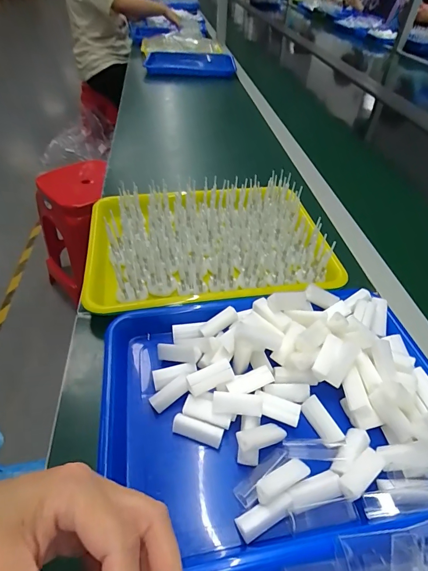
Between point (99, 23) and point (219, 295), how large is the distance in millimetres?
1437

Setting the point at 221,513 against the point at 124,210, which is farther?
the point at 124,210

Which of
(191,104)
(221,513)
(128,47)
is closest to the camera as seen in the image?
(221,513)

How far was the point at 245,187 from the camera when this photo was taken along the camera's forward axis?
525mm

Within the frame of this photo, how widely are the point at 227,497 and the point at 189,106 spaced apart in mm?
1058

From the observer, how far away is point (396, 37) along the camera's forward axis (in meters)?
1.662

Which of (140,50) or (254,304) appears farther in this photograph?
(140,50)

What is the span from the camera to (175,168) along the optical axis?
129.6 centimetres

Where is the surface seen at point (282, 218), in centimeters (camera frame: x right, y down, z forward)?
(10.3, -10.1, 51.8)

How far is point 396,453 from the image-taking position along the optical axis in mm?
295

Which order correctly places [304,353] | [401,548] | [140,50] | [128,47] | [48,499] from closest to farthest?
[48,499], [401,548], [304,353], [140,50], [128,47]

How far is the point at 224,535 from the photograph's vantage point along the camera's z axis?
0.269 m

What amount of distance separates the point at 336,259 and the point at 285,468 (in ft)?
0.842

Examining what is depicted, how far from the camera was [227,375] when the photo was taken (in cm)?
33.8

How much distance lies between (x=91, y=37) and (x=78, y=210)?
0.879 m

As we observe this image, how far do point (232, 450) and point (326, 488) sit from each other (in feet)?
0.275

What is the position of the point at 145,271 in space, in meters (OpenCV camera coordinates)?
(-0.089, -0.019, 0.450)

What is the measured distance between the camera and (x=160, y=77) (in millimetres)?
1084

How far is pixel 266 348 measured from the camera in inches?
14.26

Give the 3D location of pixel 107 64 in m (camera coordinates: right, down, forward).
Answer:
(-0.468, -0.974, 1.516)

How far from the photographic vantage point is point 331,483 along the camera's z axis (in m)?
0.282

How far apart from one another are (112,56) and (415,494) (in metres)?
1.771

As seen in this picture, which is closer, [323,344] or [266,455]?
[266,455]
